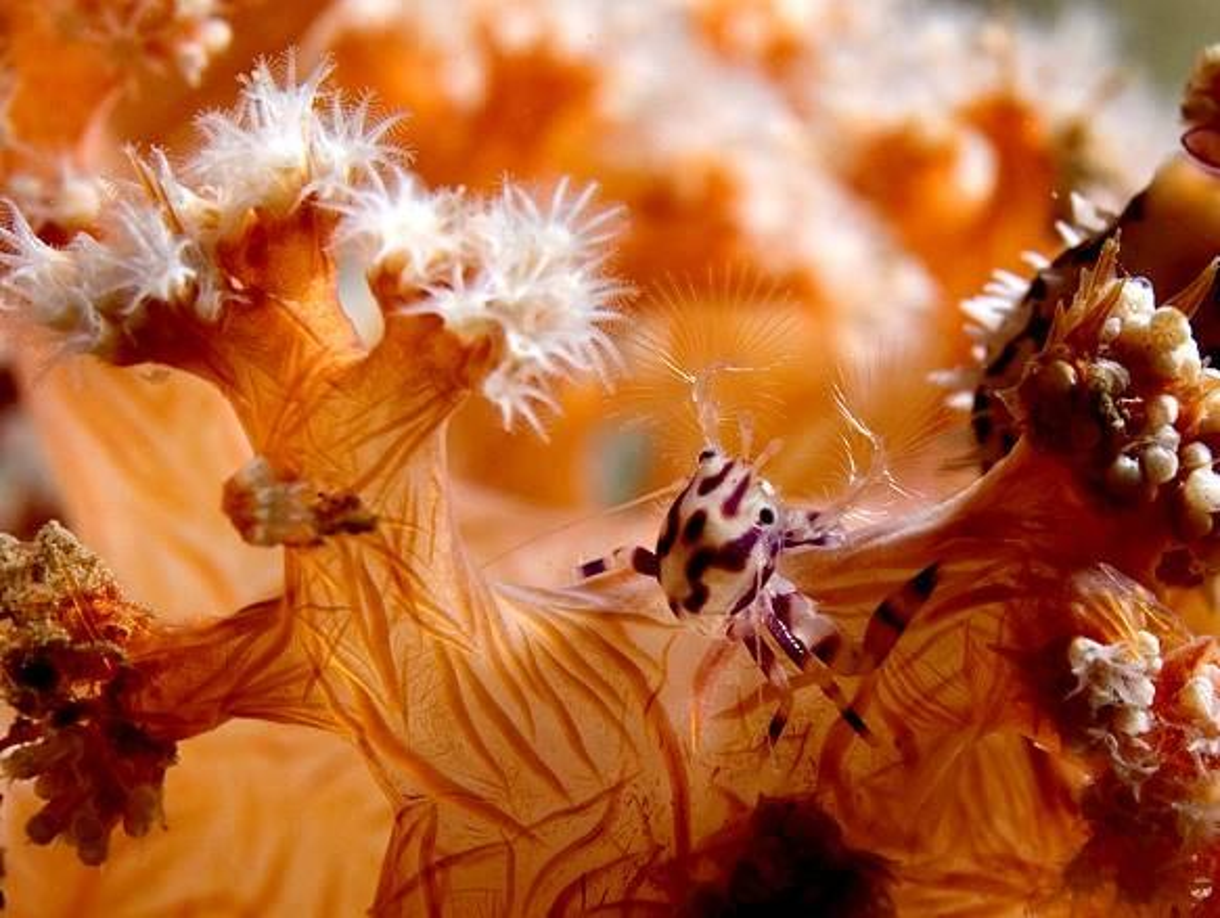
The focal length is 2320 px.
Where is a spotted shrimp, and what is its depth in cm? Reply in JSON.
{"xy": [750, 578], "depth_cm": 7.7}
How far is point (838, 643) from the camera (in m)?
0.078
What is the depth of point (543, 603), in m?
0.082
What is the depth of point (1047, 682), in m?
0.076
